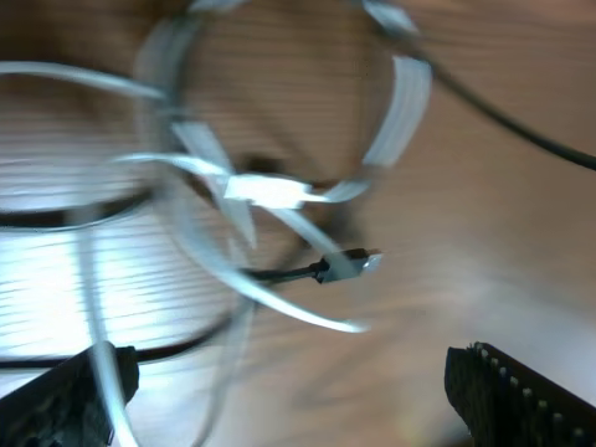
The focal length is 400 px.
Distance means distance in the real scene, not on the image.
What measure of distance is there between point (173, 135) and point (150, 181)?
20 millimetres

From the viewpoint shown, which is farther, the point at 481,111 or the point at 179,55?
the point at 481,111

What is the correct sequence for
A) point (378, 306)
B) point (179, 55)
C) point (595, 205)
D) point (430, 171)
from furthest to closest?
point (595, 205)
point (378, 306)
point (430, 171)
point (179, 55)

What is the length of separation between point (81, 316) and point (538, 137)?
28.5 cm

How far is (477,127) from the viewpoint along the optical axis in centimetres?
23.5

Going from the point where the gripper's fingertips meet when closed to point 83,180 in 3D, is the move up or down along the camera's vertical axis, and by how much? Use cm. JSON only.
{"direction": "up", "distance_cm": 5.0}

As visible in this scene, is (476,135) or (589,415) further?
(476,135)

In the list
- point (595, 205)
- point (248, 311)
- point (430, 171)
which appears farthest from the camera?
point (595, 205)

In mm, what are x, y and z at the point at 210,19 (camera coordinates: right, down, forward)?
(-32, -74, 145)

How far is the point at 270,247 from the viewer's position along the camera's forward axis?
0.197 meters

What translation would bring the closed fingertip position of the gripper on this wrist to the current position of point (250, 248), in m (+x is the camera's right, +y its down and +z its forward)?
(-0.021, -0.022, 0.096)

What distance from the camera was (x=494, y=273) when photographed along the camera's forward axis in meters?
0.305

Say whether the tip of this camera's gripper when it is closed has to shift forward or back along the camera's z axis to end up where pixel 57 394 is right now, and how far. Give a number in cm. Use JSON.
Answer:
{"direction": "back", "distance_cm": 2.4}

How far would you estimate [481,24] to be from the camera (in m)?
0.207

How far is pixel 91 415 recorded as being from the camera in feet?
0.273

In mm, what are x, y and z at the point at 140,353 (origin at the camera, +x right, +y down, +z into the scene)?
(-72, 60, 185)

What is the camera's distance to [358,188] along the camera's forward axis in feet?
0.684

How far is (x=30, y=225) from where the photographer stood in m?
0.142

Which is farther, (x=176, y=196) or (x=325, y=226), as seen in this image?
(x=325, y=226)

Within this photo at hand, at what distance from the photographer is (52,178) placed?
0.460 feet

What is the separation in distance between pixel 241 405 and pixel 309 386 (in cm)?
4.6

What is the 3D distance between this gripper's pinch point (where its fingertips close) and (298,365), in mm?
153

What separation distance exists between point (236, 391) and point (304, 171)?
5.05 inches

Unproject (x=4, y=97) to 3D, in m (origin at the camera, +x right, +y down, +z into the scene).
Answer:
(-0.092, -0.040, 0.125)

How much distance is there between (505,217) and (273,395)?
0.198 m

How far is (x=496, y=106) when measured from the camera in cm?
23.5

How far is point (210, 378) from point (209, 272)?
6.4 centimetres
